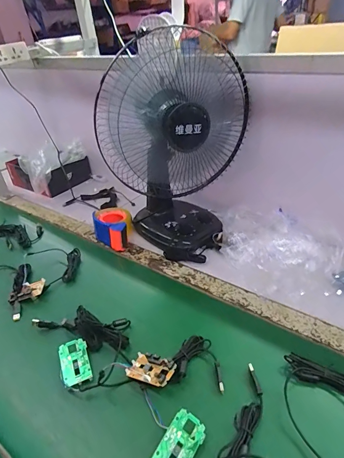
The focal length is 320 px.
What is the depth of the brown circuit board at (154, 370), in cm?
50.6
